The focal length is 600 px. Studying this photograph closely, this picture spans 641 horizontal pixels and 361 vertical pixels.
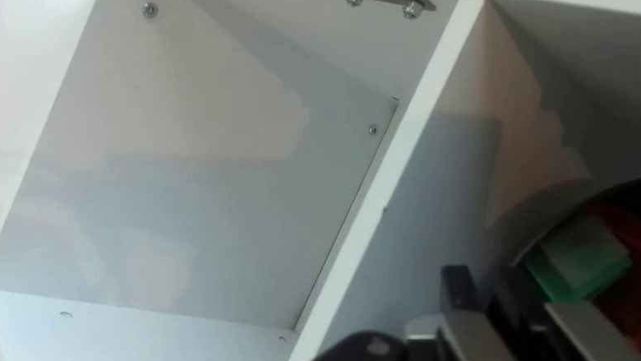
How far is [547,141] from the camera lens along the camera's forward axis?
21.7 centimetres

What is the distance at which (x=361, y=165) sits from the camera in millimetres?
552

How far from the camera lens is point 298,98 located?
499mm

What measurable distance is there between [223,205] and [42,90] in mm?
148

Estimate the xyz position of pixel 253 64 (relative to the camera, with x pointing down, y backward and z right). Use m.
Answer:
(-0.086, -0.467, -0.049)

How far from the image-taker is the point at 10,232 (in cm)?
41.0

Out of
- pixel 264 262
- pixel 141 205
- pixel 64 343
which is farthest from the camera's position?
pixel 264 262

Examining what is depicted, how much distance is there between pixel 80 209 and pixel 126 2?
141 millimetres

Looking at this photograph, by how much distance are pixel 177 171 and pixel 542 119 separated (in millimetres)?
312

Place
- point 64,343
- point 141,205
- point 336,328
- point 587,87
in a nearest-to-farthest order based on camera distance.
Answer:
point 336,328
point 587,87
point 64,343
point 141,205

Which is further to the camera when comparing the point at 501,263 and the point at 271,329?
the point at 271,329

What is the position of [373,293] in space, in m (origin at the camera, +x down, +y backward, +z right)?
(0.036, -0.187, 0.017)

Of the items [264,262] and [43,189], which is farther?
[264,262]

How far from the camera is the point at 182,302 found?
19.58 inches

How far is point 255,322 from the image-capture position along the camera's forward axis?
0.545m

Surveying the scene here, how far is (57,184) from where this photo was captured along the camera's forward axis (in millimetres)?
417

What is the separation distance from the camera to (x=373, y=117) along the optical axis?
0.543 meters

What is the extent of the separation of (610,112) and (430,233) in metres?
0.095

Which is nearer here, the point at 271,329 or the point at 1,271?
the point at 1,271

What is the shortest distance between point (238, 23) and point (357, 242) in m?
0.307

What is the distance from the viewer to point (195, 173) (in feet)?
1.541

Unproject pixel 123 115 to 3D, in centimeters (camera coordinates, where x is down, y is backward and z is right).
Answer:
(-4.3, -42.5, -13.1)

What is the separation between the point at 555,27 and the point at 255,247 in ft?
1.255
